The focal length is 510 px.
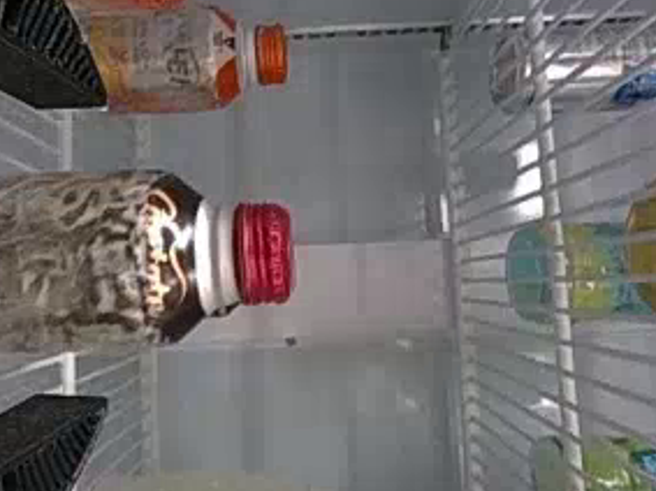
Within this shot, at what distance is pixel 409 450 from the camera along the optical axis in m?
0.460

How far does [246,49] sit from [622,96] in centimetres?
24.3

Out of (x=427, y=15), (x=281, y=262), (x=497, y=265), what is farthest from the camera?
(x=427, y=15)

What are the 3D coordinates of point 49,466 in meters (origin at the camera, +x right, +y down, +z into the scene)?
(-0.071, 0.057, 0.123)

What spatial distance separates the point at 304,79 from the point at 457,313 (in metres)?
0.256

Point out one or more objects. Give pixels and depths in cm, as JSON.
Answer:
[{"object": "bottle", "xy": [47, 260], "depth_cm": 15.4}]

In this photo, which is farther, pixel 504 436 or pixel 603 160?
pixel 603 160

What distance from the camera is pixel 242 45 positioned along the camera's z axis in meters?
0.312

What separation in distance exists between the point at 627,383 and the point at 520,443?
0.554 ft

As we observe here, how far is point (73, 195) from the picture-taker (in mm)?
161

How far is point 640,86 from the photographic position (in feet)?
1.086

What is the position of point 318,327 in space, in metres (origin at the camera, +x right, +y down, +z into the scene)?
(-0.009, 0.075, 0.457)

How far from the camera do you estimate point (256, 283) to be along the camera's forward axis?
18.3cm

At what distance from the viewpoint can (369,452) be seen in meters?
0.459

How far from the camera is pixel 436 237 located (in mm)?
470

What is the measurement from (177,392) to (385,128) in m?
0.312

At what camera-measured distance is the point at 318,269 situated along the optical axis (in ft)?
1.506

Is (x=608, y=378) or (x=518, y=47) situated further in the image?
(x=608, y=378)
